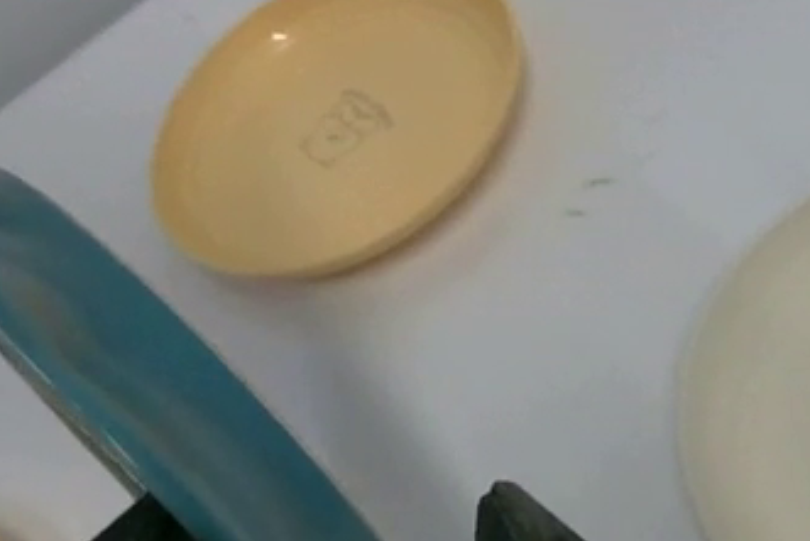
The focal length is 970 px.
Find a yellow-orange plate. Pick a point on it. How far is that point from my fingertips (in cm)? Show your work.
Where the fingertips would meet: pixel (334, 507), depth ≈ 14.9 cm
Yellow-orange plate: pixel (338, 121), depth ≈ 48.5 cm
Ahead = object depth - fingertip depth = 48.5 - 14.9 = 33.6 cm
Right of the fingertips ≈ -0.4 cm
Down from the fingertips ≈ -14.5 cm
Total distance = sqrt(ahead^2 + right^2 + down^2) = sqrt(33.6^2 + (-0.4)^2 + (-14.5)^2) = 36.6 cm
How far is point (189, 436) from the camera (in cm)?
13.6
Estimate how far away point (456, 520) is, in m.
0.357
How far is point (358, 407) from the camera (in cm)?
40.0
